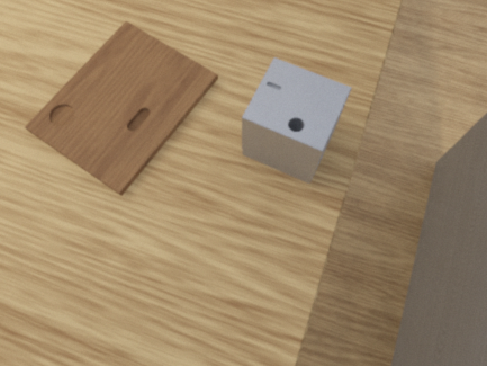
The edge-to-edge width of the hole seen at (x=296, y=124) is 1.4 centimeters.
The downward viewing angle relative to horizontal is 69°.
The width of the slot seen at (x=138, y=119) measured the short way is 1.2 centimeters.
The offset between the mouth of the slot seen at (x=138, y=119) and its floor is 0.6 centimeters.
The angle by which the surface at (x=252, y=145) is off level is 90°.
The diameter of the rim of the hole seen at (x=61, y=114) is 2.6 centimeters.
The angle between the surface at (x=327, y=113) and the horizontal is 0°.
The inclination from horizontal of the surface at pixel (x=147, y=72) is 0°.
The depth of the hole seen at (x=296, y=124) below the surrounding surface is 2.3 centimeters.
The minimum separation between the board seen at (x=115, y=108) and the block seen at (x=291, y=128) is 6.3 centimeters.
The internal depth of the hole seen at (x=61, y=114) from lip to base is 0.5 centimeters.
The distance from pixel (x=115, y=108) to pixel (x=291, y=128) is 19.2 centimeters.
